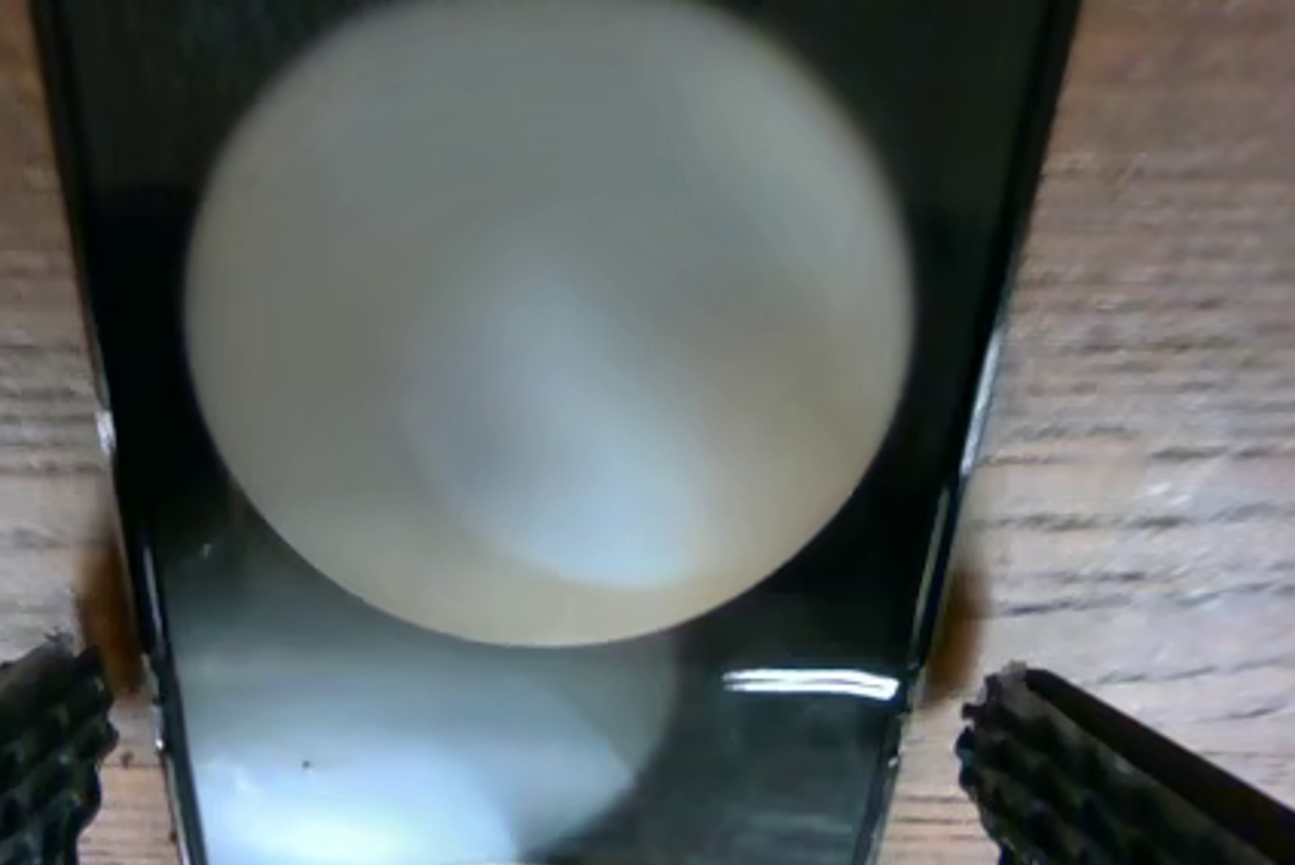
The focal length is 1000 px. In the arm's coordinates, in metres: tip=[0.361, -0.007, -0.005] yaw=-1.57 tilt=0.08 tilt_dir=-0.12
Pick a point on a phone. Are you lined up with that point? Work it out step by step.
Phone: pixel (664, 762)
Where the gripper would land: (550, 714)
Gap right in the picture ≈ 0.012 m
Gap up in the picture ≈ -0.006 m
Picture right, in the arm's axes = (cos(yaw), sin(yaw)) = (cos(-1.57), sin(-1.57)) = (0.001, -1.000)
Picture up, in the arm's axes = (-sin(yaw), cos(yaw)) = (1.000, 0.001)
Move = gap right · picture right + gap up · picture up = 0.012 · (0.001, -1.000) + (-0.006) · (1.000, 0.001) = (-0.006, -0.012) m
Target = tip + move = (0.361, -0.007) + (-0.006, -0.012) = (0.355, -0.019) m
Length of the move = √((-0.006)² + (-0.012)²) = 0.013 m
Lined up (within 0.02 m)? 0.013 < 0.02, so yes
